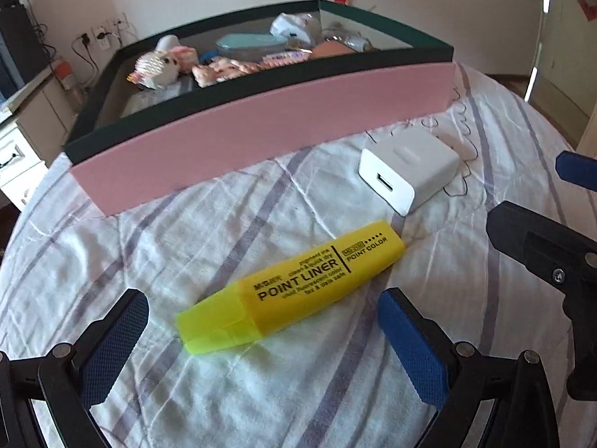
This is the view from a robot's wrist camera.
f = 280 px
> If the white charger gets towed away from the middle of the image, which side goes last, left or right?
left
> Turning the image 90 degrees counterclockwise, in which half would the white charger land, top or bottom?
top
